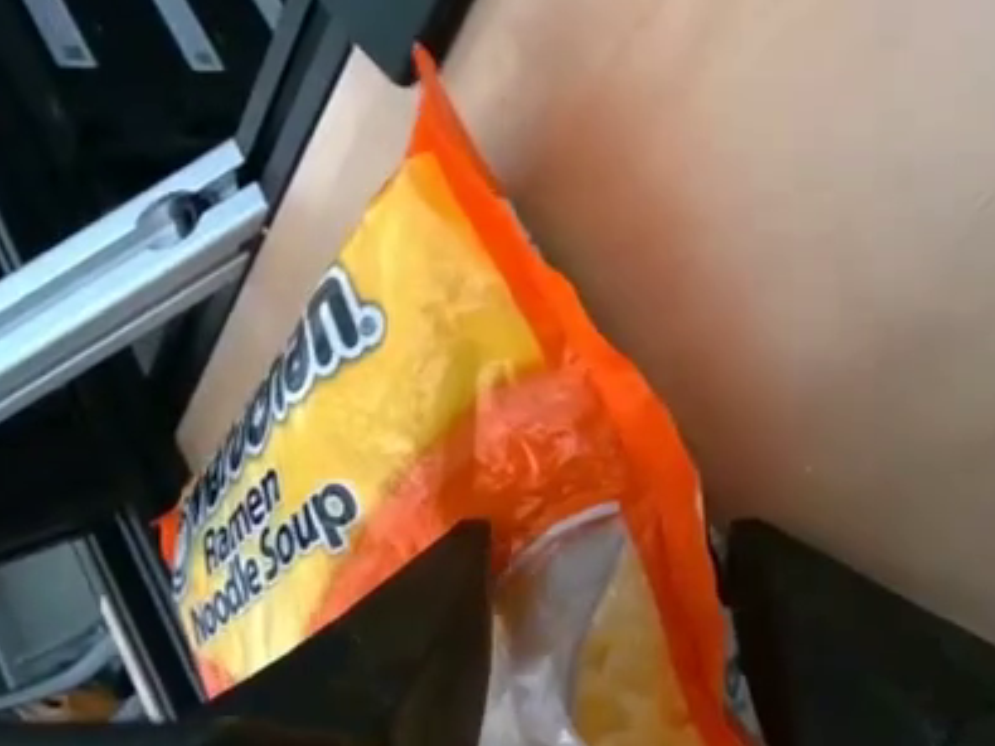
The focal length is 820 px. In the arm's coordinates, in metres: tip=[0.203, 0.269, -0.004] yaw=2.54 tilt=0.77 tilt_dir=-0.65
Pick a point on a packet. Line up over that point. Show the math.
Packet: pixel (376, 381)
Going straight down, the gripper lands at: (627, 550)
Offset right in the picture ≈ -0.032 m
Offset up in the picture ≈ 0.020 m
Picture right, in the arm's axes = (cos(yaw), sin(yaw)) = (cos(2.54), sin(2.54)) = (-0.824, 0.566)
Picture up, in the arm's axes = (-sin(yaw), cos(yaw)) = (-0.566, -0.824)
Move = offset right · picture right + offset up · picture up = -0.032 · (-0.824, 0.566) + 0.020 · (-0.566, -0.824) = (0.015, -0.035) m
Goal = tip + move = (0.203, 0.269) + (0.015, -0.035) = (0.218, 0.234) m
Distance to move = √(0.015² + (-0.035)²) = 0.038 m
Lined up to begin with (within 0.02 m)? 0.038 ≥ 0.02, so no
